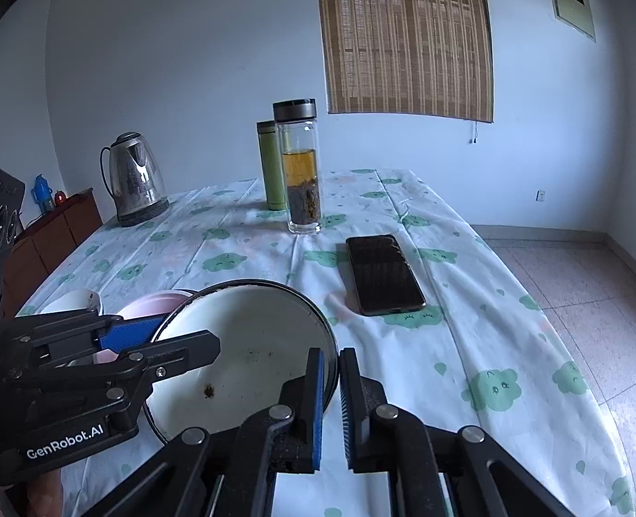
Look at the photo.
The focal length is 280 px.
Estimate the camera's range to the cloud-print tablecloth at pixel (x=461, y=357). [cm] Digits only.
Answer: 22.8
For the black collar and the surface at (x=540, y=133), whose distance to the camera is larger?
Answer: not in view
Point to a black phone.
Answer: (x=384, y=273)
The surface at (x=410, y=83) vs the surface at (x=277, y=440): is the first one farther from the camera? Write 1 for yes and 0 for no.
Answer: 1
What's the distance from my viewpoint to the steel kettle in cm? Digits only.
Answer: 61.1
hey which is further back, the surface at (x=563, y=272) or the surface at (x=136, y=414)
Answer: surface at (x=563, y=272)
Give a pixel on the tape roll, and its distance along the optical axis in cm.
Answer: not in view
